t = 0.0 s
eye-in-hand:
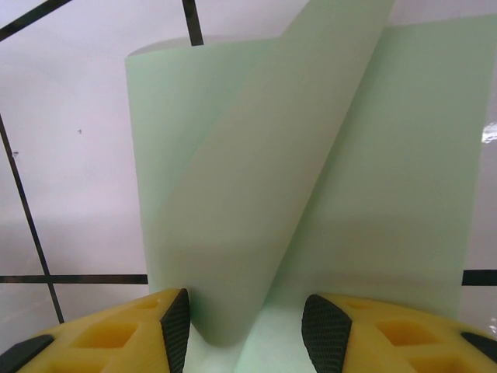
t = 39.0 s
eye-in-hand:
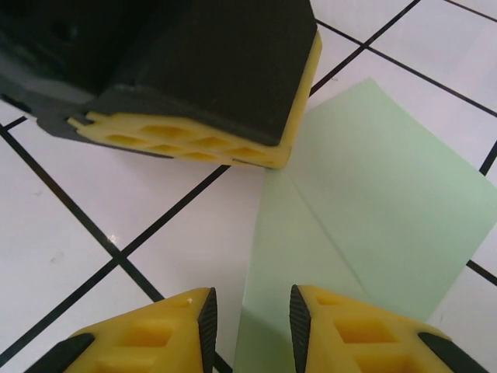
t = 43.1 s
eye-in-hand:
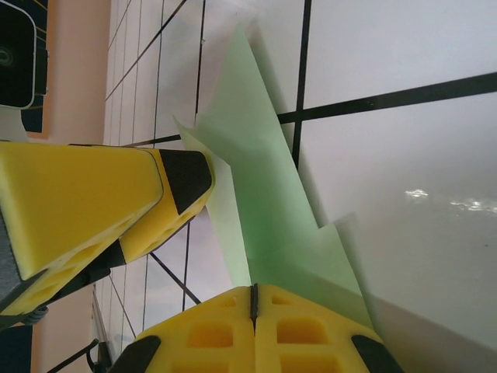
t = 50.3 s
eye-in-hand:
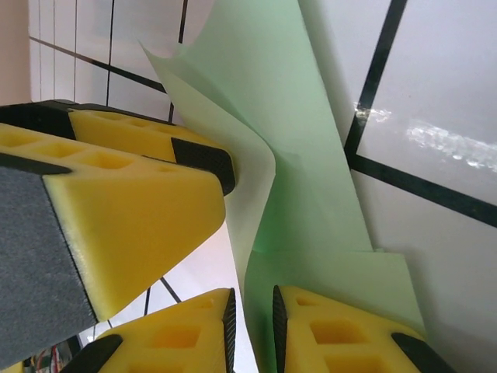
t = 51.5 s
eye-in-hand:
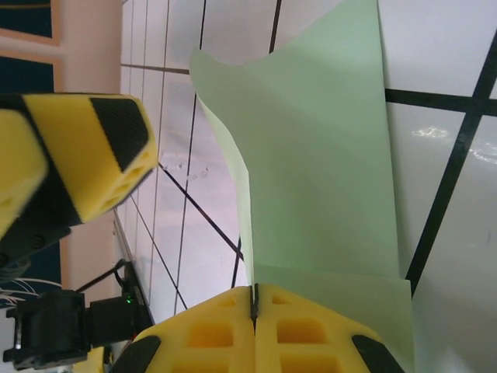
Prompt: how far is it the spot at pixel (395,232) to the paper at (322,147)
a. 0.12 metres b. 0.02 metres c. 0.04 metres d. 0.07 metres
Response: c

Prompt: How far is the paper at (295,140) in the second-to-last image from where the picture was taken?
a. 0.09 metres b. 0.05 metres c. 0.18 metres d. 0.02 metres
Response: a

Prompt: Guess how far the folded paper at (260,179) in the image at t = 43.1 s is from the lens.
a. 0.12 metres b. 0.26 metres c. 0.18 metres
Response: a

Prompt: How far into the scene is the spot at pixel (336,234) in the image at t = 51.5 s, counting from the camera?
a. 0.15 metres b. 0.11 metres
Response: b

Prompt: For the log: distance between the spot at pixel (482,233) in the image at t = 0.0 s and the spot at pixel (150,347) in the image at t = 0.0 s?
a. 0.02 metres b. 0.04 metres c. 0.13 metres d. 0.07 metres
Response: d

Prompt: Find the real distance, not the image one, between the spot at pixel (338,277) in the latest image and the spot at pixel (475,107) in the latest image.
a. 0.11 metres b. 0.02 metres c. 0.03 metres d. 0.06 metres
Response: d

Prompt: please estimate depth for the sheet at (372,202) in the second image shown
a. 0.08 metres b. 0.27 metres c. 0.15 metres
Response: c

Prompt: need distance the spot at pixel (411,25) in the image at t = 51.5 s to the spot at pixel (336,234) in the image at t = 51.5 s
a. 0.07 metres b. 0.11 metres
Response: a

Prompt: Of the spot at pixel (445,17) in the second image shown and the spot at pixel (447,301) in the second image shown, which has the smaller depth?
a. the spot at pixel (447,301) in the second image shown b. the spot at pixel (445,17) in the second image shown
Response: a

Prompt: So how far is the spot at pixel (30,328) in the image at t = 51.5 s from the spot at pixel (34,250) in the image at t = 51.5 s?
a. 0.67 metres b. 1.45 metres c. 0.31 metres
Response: c

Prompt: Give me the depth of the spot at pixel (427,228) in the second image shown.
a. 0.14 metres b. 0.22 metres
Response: a

